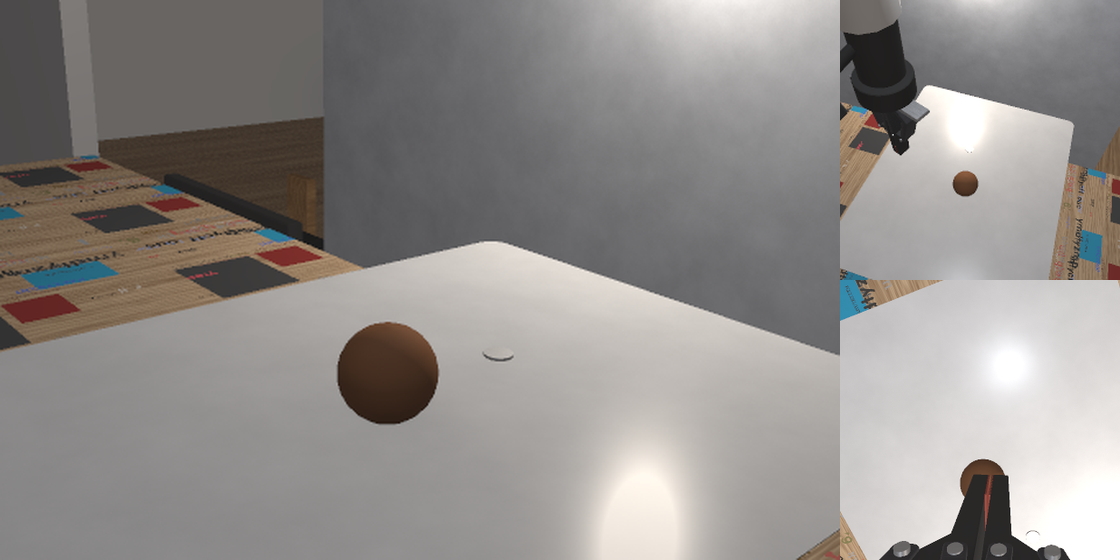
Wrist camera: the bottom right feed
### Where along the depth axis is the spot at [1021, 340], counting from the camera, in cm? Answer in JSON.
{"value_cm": 36.5}

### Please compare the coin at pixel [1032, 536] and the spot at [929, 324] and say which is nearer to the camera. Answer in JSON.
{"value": "spot at [929, 324]"}

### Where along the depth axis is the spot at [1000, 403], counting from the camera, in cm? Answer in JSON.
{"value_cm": 39.4}

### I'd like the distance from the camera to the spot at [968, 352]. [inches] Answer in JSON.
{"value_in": 14.9}

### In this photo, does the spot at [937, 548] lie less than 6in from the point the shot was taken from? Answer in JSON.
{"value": true}

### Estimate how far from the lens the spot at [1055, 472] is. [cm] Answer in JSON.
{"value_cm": 41.5}

